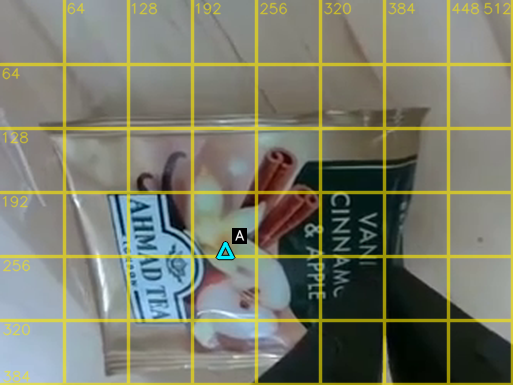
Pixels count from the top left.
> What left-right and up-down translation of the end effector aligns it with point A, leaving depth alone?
You'd go 3.3cm left and 0.9cm up.
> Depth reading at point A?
That's 10.5cm.
